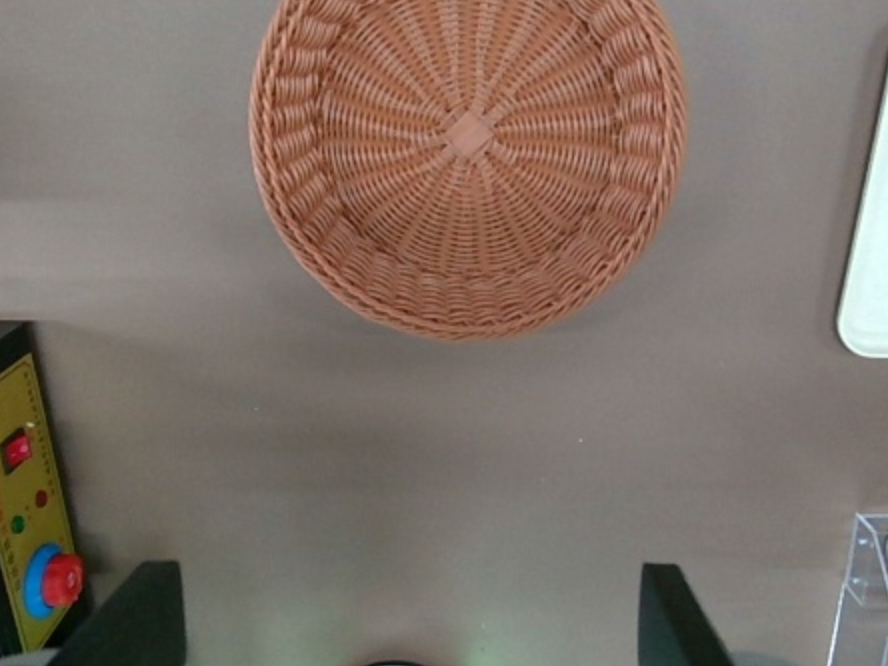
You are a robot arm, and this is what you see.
<question>how do i move the hand so it points straight at the reddish-brown woven basket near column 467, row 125, left/right and up/down
A: right 0.9 centimeters; down 13.0 centimeters
B: right 0.9 centimeters; up 13.0 centimeters</question>
<answer>B</answer>
<question>What's the remaining forward stroke to the reddish-brown woven basket?
A: 15.1 centimeters
B: 71.3 centimeters
C: 25.3 centimeters
D: 42.5 centimeters</question>
<answer>D</answer>
